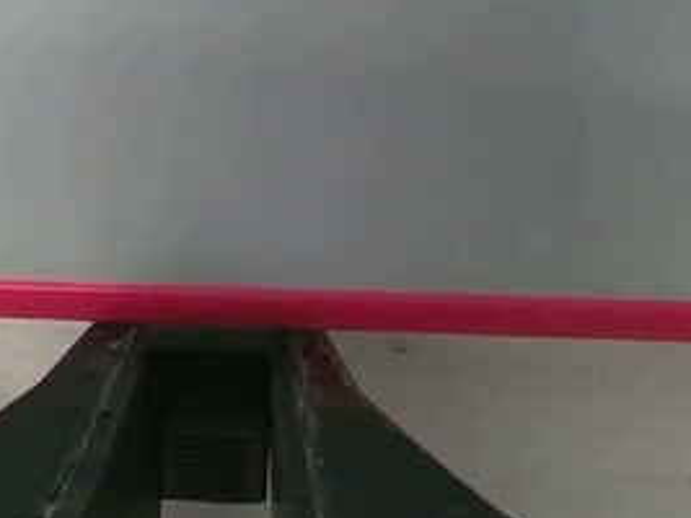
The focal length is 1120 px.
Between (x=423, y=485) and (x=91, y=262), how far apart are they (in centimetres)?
7.6

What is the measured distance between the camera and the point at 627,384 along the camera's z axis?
0.509 feet

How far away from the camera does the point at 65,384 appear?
10.7 centimetres

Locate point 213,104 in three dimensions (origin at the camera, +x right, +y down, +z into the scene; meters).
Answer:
(-0.017, -0.020, 0.145)

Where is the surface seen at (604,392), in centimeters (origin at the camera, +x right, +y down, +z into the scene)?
(3.4, 1.8, 15.5)

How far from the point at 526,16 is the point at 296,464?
76 mm

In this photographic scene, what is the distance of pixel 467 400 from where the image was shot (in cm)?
15.5

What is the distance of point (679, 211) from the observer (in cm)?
15.0

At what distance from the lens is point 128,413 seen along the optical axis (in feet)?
0.340

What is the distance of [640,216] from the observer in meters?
0.150

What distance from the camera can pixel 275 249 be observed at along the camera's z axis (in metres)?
0.149

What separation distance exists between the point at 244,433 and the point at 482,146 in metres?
0.048

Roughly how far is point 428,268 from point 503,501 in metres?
0.035

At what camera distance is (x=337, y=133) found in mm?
146

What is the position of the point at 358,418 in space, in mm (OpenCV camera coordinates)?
(1, 14, 101)

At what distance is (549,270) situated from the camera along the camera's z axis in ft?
0.495
